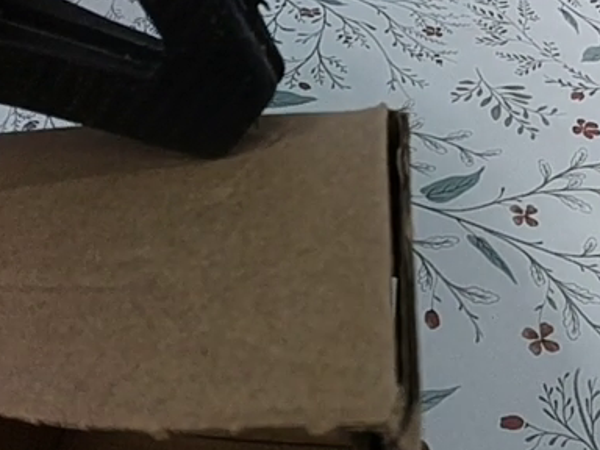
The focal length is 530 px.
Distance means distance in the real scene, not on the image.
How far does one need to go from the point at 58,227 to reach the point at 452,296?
162 mm

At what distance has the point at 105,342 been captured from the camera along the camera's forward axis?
0.171 ft

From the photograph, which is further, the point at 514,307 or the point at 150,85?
the point at 514,307

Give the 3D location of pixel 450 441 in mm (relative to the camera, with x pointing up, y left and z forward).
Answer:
(-72, -48, 162)

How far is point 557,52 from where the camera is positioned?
1.002 ft

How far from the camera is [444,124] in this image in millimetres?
267

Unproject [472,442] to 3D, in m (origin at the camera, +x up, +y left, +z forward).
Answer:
(-0.073, -0.055, 0.160)

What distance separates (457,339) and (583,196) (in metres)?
0.10

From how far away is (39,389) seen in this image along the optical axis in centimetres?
5.0

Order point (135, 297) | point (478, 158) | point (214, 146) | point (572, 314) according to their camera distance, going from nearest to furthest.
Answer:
point (135, 297), point (214, 146), point (572, 314), point (478, 158)

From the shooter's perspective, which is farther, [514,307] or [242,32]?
[514,307]

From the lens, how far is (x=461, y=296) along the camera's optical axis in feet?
0.65

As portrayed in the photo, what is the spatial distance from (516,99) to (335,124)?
0.23 m

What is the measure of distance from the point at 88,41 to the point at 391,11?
314mm

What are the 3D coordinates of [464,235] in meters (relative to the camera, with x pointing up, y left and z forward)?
(-0.005, -0.069, 0.218)

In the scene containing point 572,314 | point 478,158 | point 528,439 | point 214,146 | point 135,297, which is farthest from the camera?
point 478,158

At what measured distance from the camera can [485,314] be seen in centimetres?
19.2

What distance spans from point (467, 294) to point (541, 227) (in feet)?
0.17

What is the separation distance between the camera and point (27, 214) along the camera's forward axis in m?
0.07

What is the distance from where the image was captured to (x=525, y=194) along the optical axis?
0.23m

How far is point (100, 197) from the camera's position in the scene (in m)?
0.07

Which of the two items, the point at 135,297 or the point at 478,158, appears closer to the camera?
the point at 135,297

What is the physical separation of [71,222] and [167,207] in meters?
0.01
